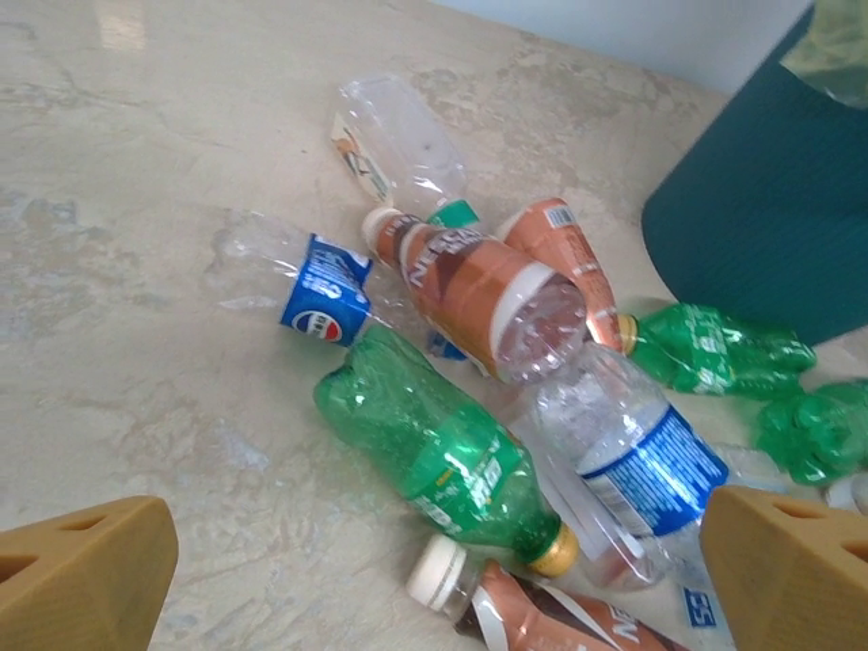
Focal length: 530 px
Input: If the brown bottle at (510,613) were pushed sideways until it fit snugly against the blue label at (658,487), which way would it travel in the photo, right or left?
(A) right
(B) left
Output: (A)
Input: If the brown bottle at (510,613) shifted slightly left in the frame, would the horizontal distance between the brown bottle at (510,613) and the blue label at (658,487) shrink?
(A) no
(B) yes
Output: (A)
